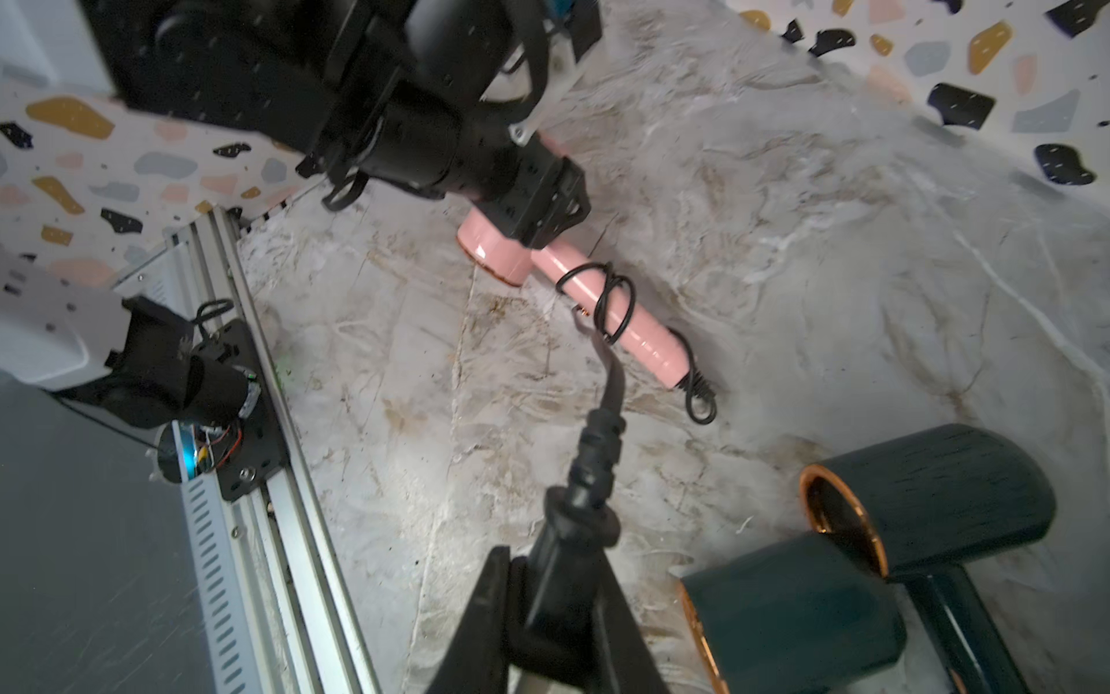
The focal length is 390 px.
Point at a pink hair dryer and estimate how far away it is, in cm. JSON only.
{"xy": [603, 292], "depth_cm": 32.7}
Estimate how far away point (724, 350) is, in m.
0.357
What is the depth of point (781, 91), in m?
0.452
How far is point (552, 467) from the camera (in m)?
0.349
